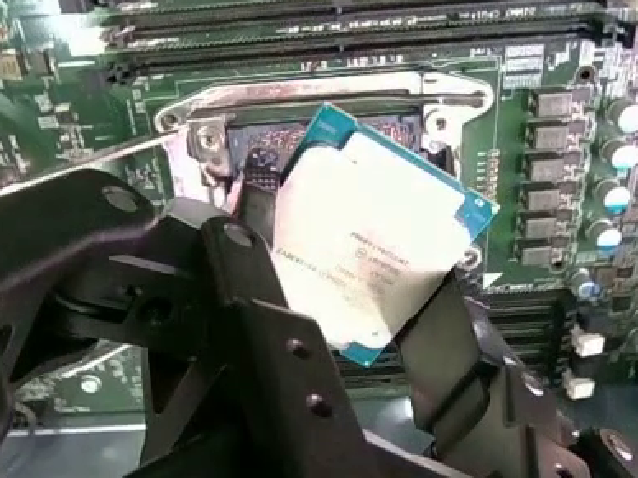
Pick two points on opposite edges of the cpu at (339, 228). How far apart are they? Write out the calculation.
Actual span ≈ 4.3 cm
Endpoints: (278, 189), (435, 290)
Span in the image = √((435 − 278)² + (290 − 189)²) = 187 px
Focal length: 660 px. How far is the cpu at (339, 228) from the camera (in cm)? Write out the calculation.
Distance = focal length × actual span ÷ span in the image = 660 × 4.3 ÷ 187 = 15.2 cm
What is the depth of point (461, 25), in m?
0.184
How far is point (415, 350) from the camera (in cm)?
15.0
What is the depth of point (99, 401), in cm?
26.5
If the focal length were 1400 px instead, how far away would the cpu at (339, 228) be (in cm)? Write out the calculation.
Distance = focal length × actual span ÷ span in the image = 1400 × 4.3 ÷ 187 = 32.2 cm
